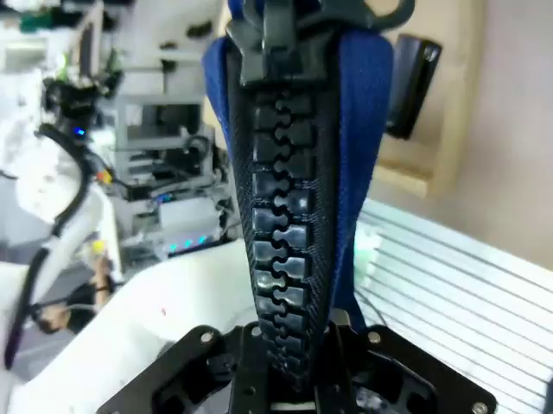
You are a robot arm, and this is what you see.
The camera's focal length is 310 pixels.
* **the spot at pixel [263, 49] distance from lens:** 2.8 in
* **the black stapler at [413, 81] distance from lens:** 11.3 in
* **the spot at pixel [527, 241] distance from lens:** 9.9 in
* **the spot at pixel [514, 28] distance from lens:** 8.2 in
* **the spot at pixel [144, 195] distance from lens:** 73.9 in
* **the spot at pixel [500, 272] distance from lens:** 15.3 in
